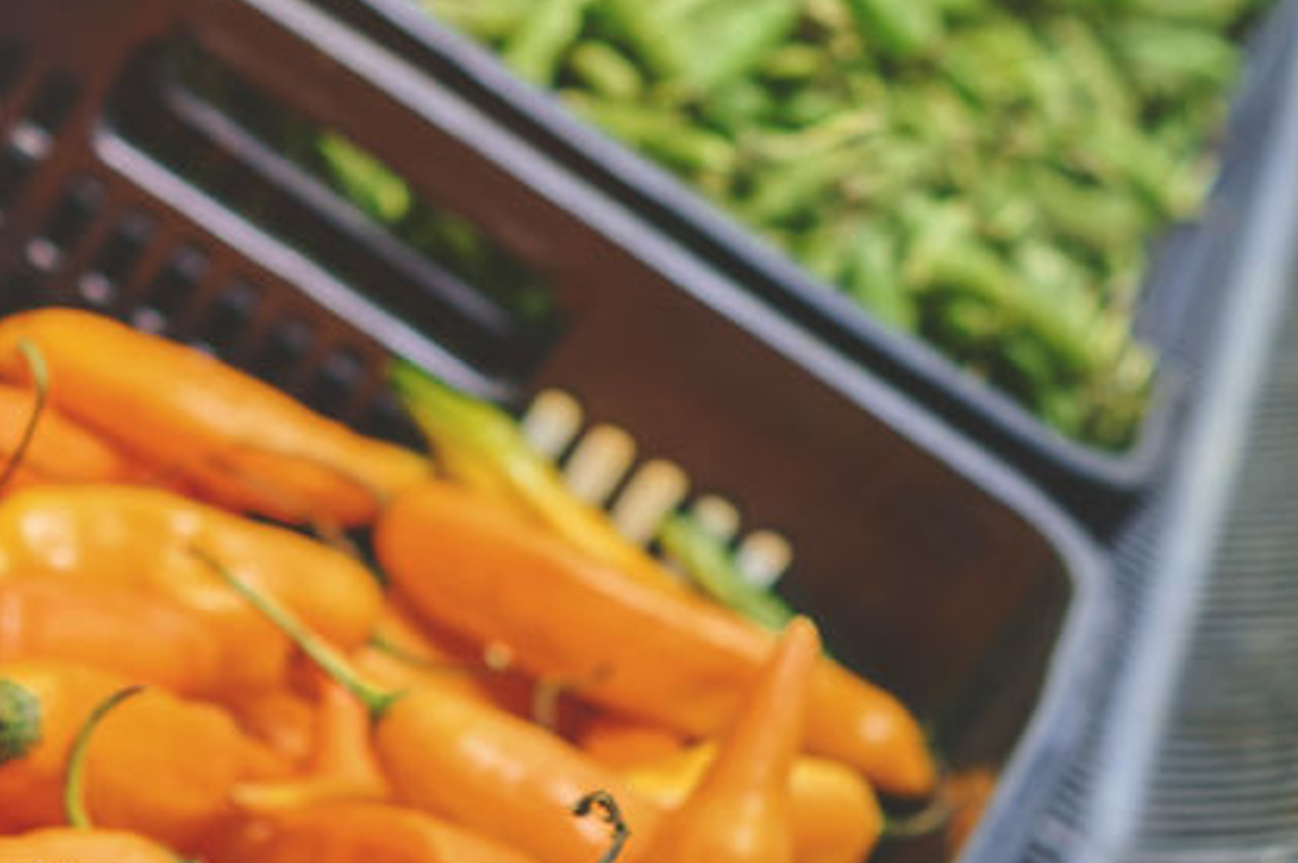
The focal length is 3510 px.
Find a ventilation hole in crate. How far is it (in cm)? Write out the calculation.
Pixel: (336, 211)
Endpoints: (126, 73), (542, 348)
Size in pixels = √((542 - 126)² + (348 - 73)²) = 499 px
Actual size ≈ 10.1 cm
Depth = focal length × actual size / size in pixels = 3510 × 10.1 / 499 = 71.0 cm
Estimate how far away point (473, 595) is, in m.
0.669
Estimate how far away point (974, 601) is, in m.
0.675
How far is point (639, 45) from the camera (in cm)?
80.5
